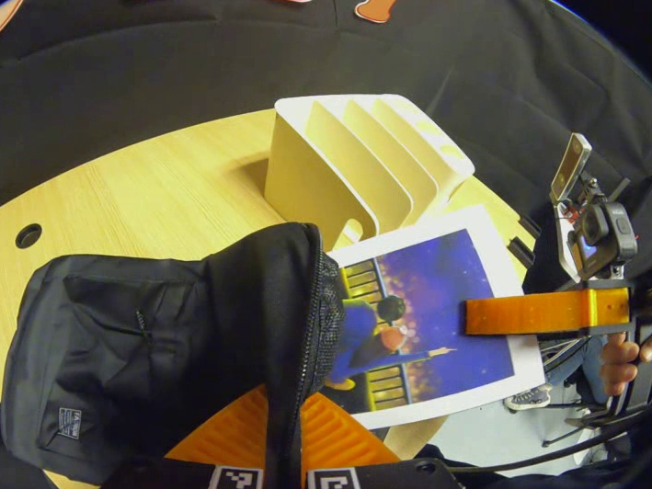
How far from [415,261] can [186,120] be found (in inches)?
24.31

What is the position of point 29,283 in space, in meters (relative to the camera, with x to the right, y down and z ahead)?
(-0.333, 0.039, 0.205)

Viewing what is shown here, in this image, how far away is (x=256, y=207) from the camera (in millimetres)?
486

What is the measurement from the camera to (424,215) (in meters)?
0.50

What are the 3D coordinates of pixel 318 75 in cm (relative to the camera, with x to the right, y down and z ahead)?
(0.3, -50.7, 66.2)

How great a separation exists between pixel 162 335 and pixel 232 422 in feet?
0.69

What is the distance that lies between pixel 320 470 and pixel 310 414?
0.04 metres

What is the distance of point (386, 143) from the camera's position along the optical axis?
1.519 feet

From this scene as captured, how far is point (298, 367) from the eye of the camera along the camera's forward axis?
111 millimetres

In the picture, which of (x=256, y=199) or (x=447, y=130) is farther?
(x=447, y=130)

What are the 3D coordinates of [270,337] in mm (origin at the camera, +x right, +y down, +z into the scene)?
(-24, 47, 123)

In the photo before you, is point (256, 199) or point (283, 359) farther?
point (256, 199)

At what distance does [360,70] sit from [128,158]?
66.9 centimetres

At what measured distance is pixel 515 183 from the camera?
1080 millimetres

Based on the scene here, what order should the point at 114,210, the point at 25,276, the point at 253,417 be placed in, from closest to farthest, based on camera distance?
the point at 253,417 → the point at 25,276 → the point at 114,210

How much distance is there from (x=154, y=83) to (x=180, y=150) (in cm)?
18.0

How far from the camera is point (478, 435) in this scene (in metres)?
1.08

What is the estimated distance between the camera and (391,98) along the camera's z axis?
0.55 meters

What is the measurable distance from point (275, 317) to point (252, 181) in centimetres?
44.9

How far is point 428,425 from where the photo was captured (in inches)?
12.67

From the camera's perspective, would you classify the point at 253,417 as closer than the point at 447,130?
Yes

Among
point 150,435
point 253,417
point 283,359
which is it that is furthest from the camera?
point 150,435

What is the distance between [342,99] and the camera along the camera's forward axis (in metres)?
0.46
